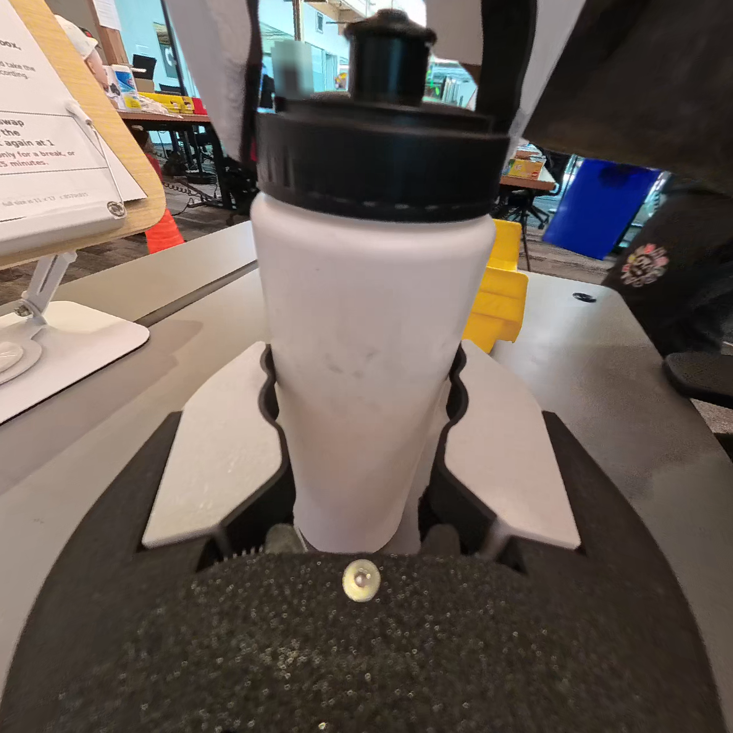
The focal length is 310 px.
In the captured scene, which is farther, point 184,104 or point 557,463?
point 184,104

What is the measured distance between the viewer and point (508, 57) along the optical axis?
7.9 centimetres

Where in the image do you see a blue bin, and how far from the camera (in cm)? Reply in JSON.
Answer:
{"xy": [594, 206], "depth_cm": 133.8}

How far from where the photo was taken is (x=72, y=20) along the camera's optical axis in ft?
11.861

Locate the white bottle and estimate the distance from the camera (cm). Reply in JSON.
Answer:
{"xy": [368, 337], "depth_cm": 8.2}

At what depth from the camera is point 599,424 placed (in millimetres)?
283

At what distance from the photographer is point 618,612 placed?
0.160ft

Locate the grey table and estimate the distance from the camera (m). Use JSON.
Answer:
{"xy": [594, 376], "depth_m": 0.338}

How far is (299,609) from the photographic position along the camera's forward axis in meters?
0.046

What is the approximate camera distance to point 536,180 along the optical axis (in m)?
1.350

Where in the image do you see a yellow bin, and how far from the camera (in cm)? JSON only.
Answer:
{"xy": [499, 289], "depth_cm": 30.0}

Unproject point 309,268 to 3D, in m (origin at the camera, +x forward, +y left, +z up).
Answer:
(0.073, 0.014, 0.023)

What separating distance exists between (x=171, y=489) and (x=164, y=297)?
0.421 meters

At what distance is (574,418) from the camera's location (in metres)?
0.287

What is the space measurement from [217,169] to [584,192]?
10.050ft

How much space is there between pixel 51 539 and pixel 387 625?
0.779 ft

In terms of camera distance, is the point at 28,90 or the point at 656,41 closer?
the point at 656,41

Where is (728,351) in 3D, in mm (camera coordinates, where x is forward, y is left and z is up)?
(1314, -1549, 66)

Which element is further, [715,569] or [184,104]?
[184,104]

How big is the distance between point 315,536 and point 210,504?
12.3 centimetres

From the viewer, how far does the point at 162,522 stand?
2.39 inches

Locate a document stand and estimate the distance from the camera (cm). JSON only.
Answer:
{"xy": [71, 317], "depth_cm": 34.6}
